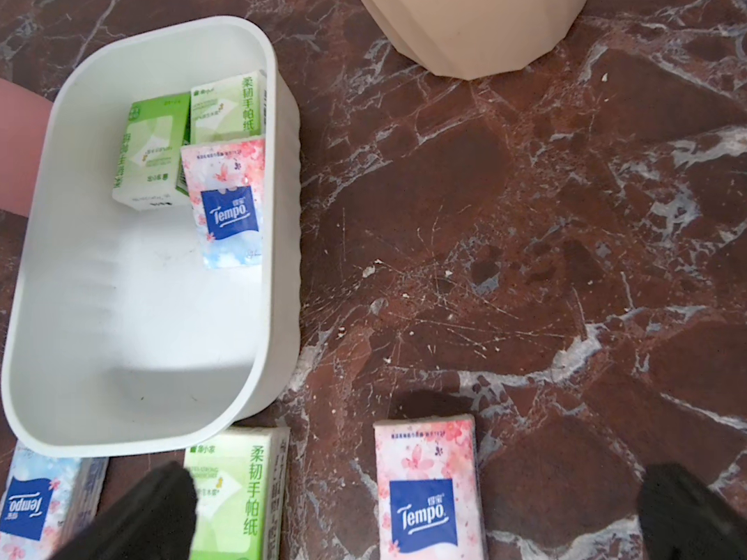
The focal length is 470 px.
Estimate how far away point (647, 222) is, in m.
0.281
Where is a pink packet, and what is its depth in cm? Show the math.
Pixel: (432, 507)
Edge pixels: (377, 511), (480, 506)
Span in pixels = sqrt((480 - 377)**2 + (511 - 506)**2) = 103 px
True span ~ 5.2 cm
Depth = focal length * true span / span in pixels = 470 * 5.2 / 103 = 23.7 cm
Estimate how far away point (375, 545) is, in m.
0.259
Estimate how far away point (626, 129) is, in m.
0.300
